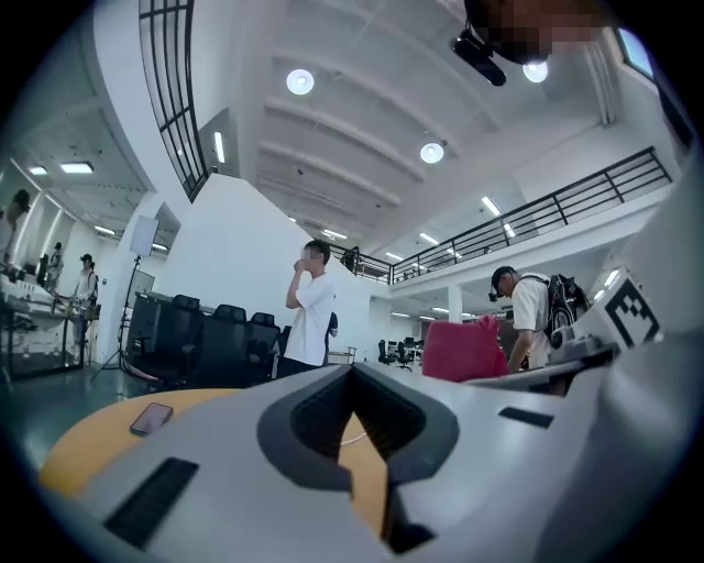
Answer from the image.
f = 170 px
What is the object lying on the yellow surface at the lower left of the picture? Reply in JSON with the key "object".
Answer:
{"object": "phone"}
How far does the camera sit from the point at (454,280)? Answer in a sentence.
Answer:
The scene depth at the point at (454,280) is 3.71 metres.
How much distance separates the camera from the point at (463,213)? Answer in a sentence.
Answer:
The camera sees the point at (463,213) at a depth of 5.38 metres.
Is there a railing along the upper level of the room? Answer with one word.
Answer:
Yes
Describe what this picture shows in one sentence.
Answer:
A fisheye view past a gripper shows a large, white, high-ceilinged room with several people, black office chairs and a railed upper level.
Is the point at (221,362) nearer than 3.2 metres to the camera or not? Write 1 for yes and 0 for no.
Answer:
1
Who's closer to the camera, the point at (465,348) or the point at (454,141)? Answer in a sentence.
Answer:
Out of the point at (465,348) and the point at (454,141), closest to the camera is the point at (465,348).
